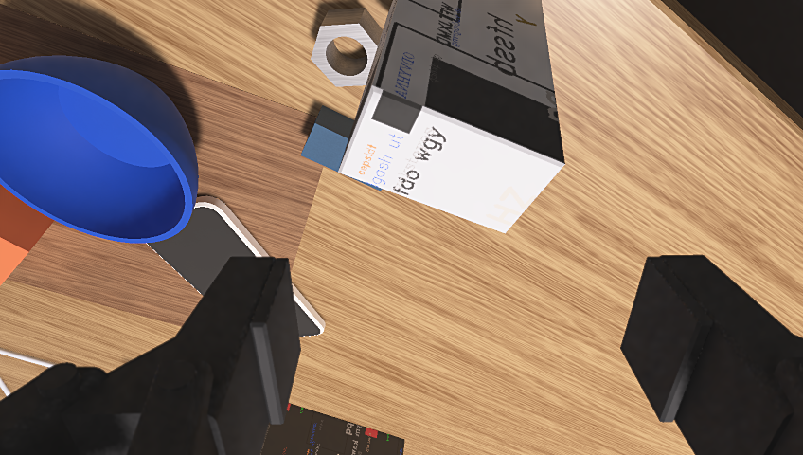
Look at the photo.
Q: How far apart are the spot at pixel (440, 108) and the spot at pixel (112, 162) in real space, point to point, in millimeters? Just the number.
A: 217
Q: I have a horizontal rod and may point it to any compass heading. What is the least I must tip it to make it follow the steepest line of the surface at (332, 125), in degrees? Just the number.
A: 89
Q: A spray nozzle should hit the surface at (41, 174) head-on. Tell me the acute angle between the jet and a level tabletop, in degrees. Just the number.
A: 19
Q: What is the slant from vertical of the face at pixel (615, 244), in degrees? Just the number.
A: 90
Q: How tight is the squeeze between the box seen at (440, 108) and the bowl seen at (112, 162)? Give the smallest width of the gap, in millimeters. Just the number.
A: 94
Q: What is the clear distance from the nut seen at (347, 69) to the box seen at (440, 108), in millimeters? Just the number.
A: 6
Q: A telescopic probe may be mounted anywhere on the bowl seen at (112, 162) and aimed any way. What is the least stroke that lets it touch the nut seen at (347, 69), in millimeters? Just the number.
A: 66
